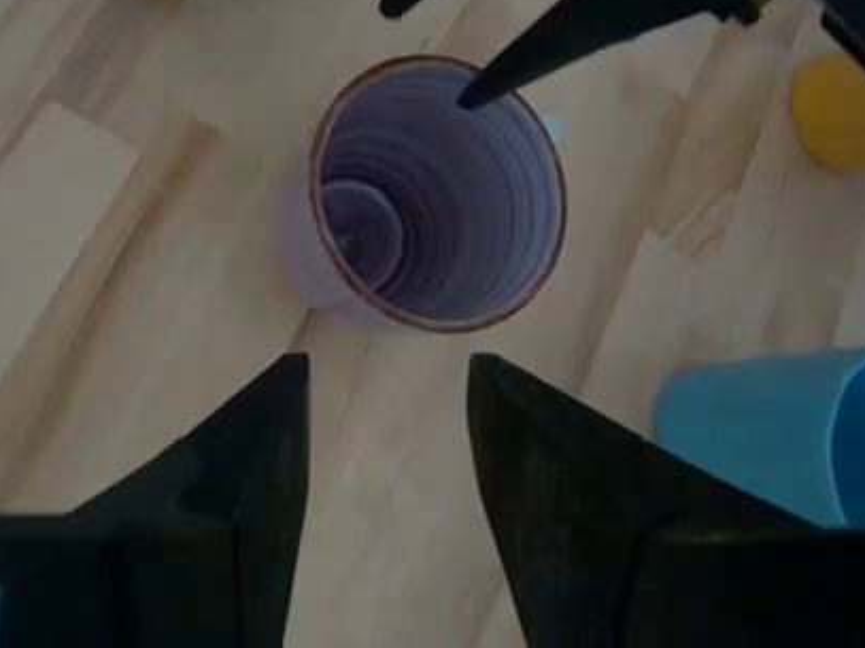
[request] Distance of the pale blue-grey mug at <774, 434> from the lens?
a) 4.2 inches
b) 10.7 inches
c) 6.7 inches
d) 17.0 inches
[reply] b) 10.7 inches
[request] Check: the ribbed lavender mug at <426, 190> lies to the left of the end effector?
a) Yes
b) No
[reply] b) No
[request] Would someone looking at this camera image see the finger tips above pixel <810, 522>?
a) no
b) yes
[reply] b) yes
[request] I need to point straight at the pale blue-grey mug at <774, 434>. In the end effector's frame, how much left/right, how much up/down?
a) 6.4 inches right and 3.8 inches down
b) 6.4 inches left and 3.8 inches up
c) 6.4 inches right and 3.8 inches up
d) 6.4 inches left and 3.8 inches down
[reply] a) 6.4 inches right and 3.8 inches down
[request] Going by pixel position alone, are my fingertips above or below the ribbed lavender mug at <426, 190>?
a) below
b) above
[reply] a) below
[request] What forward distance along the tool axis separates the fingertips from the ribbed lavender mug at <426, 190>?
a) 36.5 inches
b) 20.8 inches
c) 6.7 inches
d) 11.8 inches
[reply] c) 6.7 inches
